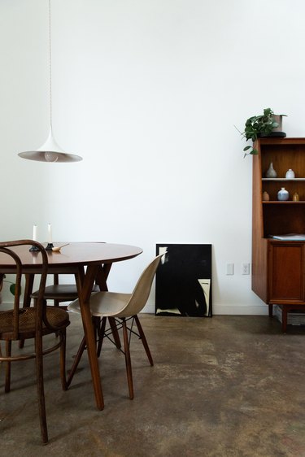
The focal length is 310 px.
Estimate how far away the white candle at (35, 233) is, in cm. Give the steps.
Endpoints: (35, 225), (34, 240)
Actual size ~ 10.7 cm
Size in pixels = sqrt((35 - 34)**2 + (240 - 225)**2) = 15 px
Depth = focal length * actual size / size in pixels = 310 * 10.7 / 15 = 221.1 cm
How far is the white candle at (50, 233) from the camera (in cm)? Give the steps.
Endpoints: (49, 223), (50, 243)
Actual size ~ 14.4 cm
Size in pixels = sqrt((50 - 49)**2 + (243 - 223)**2) = 20 px
Depth = focal length * actual size / size in pixels = 310 * 14.4 / 20 = 223.2 cm
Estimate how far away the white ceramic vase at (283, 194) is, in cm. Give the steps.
Endpoints: (283, 187), (283, 201)
Actual size ~ 13.9 cm
Size in pixels = 201 - 187 = 14 px
Depth = focal length * actual size / size in pixels = 310 * 13.9 / 14 = 307.8 cm
